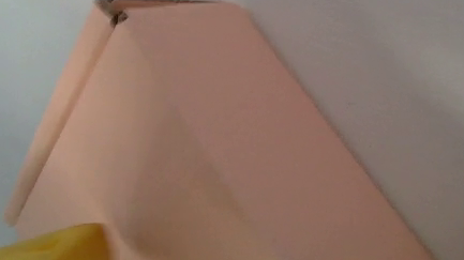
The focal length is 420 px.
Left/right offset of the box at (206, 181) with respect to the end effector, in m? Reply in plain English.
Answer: The lateral move that lines the hand up with the box at (206, 181) is 0.018 metres to the left.
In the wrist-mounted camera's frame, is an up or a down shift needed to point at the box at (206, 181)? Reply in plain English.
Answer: In the gripper's camera frame, the direction toward the box at (206, 181) is up.
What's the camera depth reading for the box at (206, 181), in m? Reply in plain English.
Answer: The distance between the lens and the box at (206, 181) is 0.081 metres.
